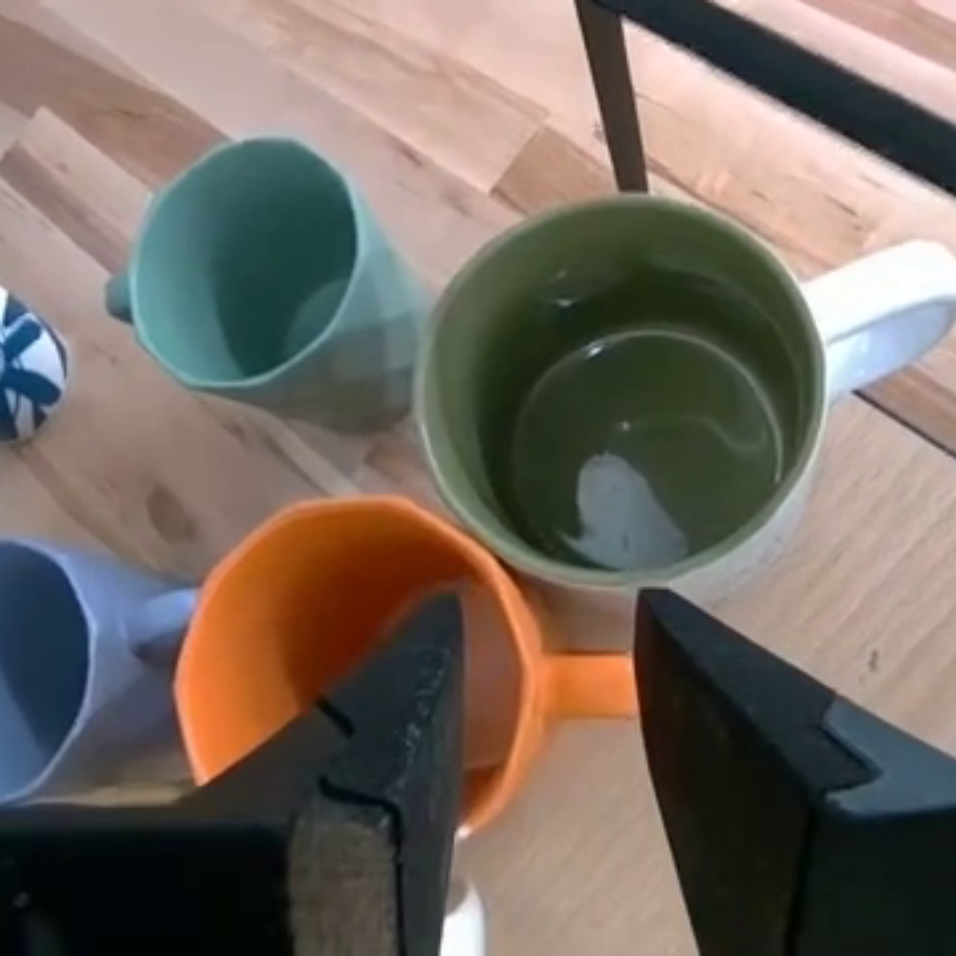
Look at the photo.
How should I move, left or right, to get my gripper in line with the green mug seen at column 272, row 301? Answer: left
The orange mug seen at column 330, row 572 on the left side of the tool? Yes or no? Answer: yes
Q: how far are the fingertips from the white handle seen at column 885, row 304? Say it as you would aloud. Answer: thirteen centimetres
